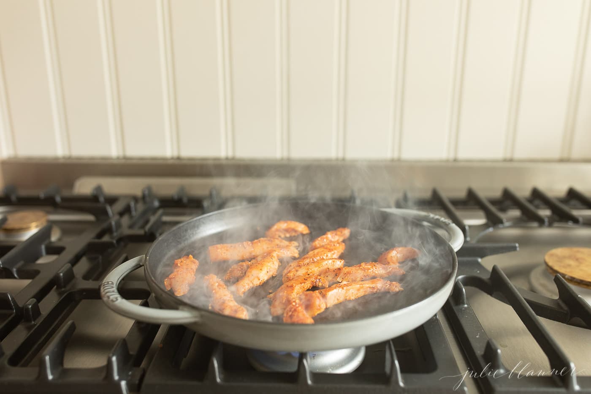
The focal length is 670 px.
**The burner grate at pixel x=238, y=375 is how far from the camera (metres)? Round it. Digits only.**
0.59

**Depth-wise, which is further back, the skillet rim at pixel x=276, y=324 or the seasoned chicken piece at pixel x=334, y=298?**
seasoned chicken piece

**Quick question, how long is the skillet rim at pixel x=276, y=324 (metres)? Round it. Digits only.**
0.28

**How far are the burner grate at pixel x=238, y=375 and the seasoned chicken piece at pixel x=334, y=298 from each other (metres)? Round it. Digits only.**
0.12

